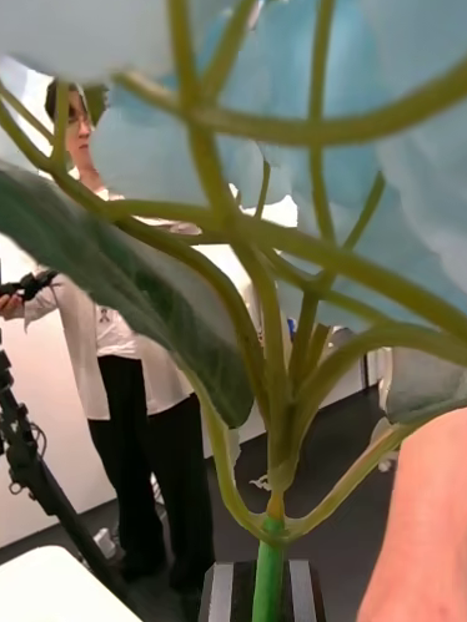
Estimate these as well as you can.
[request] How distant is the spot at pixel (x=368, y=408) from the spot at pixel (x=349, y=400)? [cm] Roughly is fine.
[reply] 21 cm
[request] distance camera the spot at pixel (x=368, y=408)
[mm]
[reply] 3360 mm
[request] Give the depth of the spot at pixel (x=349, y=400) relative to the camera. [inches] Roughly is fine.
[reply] 140 in
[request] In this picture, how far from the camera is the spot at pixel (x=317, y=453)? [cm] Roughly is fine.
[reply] 280 cm
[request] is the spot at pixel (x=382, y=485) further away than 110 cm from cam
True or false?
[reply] true
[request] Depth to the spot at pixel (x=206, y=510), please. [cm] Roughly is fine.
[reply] 175 cm
